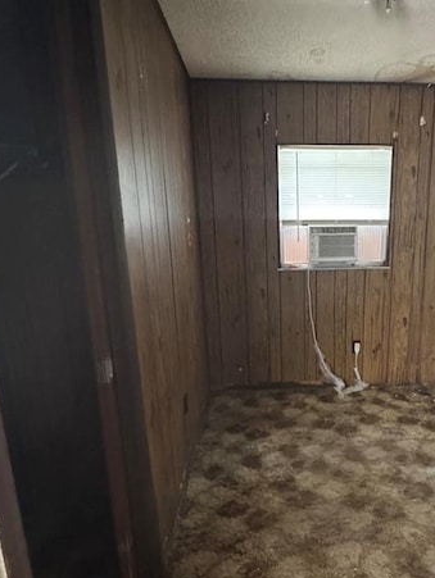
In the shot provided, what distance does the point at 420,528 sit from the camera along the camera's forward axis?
1.77m

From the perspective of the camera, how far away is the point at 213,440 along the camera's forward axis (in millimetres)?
2830

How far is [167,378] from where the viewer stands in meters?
2.04

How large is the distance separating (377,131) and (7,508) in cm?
348

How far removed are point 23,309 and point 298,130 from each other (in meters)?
2.43

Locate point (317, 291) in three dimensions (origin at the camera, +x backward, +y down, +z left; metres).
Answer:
(-3.53, 0.04, -0.85)

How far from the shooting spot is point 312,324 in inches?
141

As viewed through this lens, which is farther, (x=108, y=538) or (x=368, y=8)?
(x=368, y=8)

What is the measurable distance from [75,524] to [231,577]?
2.61ft

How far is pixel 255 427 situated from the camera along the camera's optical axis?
296 centimetres

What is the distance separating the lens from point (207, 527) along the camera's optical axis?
197 cm

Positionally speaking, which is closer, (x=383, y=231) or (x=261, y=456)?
(x=261, y=456)

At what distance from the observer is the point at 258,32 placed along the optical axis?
8.49 ft

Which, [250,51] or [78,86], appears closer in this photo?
[78,86]

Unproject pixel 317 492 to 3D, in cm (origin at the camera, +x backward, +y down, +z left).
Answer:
(-214, 109, -53)

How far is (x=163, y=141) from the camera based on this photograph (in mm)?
2364

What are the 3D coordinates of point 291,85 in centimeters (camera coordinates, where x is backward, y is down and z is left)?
(-338, -148, -59)

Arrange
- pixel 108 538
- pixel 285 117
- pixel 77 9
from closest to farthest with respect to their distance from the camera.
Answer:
pixel 77 9, pixel 108 538, pixel 285 117

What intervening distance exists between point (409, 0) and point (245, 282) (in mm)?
2095

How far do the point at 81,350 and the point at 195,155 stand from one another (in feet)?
7.05

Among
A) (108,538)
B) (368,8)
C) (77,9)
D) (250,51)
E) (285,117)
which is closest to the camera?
(77,9)

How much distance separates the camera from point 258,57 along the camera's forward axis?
2.95 m

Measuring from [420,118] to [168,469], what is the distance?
10.1 ft
